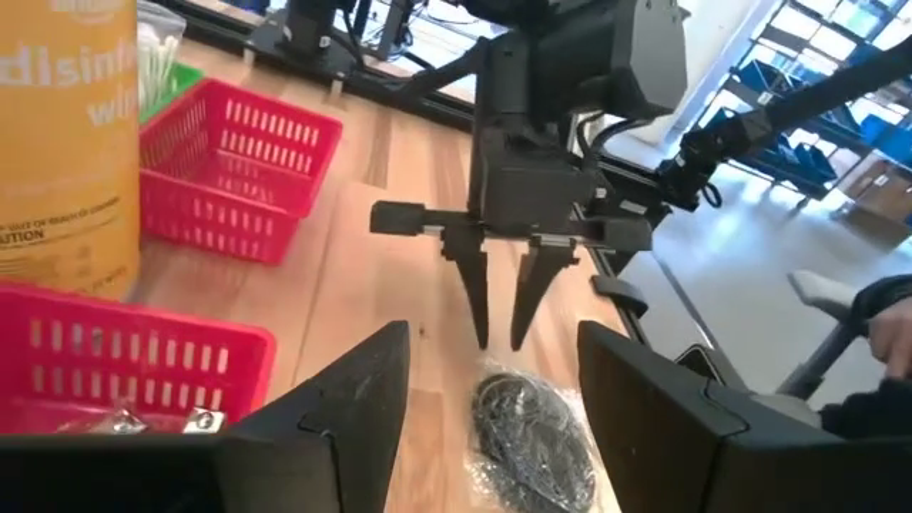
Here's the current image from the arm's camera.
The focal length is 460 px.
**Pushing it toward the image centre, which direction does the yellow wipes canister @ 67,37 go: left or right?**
right

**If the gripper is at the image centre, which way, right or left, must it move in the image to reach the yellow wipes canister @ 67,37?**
left

